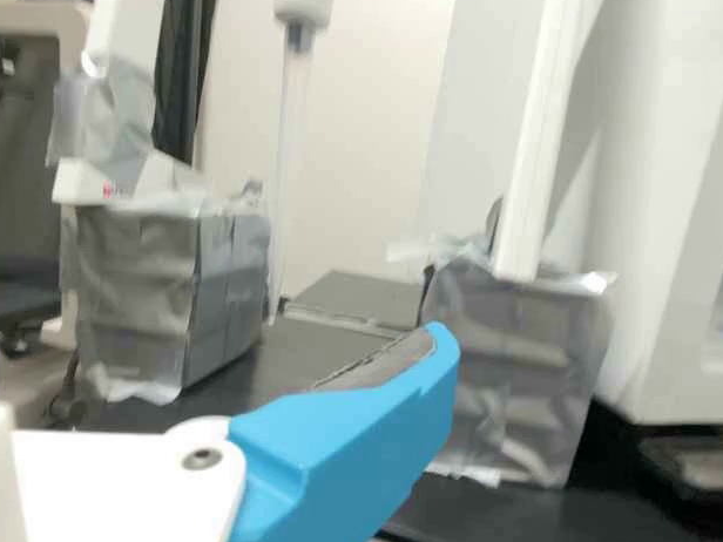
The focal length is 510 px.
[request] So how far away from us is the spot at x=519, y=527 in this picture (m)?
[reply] Estimated at 0.244 metres.
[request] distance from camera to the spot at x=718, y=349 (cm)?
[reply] Roughly 29.0 centimetres from the viewpoint.
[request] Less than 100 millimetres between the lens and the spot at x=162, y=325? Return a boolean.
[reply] False
